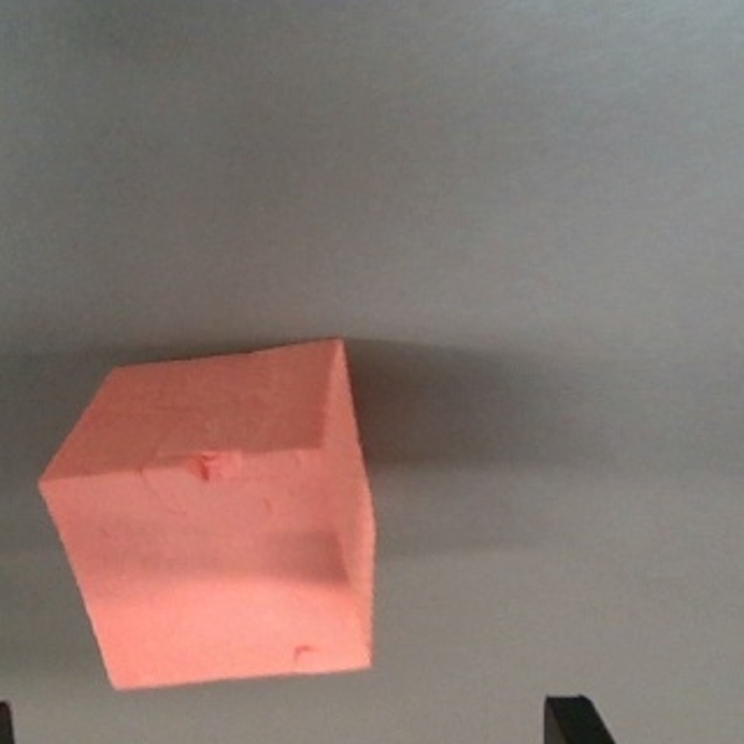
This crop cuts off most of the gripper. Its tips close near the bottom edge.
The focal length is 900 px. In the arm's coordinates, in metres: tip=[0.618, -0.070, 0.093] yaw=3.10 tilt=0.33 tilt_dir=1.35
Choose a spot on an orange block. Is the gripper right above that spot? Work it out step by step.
Orange block: pixel (217, 519)
Spot straight below the gripper: (302, 567)
Gap right in the image ≈ -0.019 m
Gap up in the image ≈ 0.013 m
Image right, in the arm's axes = (cos(yaw), sin(yaw)) = (cos(3.10), sin(3.10)) = (-0.999, 0.042)
Image up, in the arm's axes = (-sin(yaw), cos(yaw)) = (-0.042, -0.999)
Move = gap right × image right + gap up × image up = -0.019 × (-0.999, 0.042) + 0.013 × (-0.042, -0.999) = (0.018, -0.014) m
Target = tip + move = (0.618, -0.070) + (0.018, -0.014) = (0.636, -0.084) m
Length of the move = √(0.018² + (-0.014)²) = 0.023 m
Lined up (within 0.02 m)? 0.023 ≥ 0.02, so no
